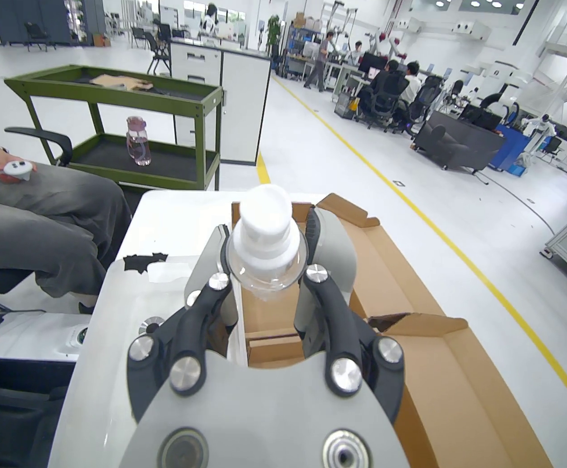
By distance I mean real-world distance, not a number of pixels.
line length pixel (332,35) to pixel (474,162): 15.0 ft
line length pixel (364,184) to pixel (255,19): 20.3 ft
line length pixel (188,71) to pixel (488,317): 8.6 ft
depth to pixel (184,109): 2.3 ft
depth excess of pixel (255,19) over pixel (488,317): 12.9 ft
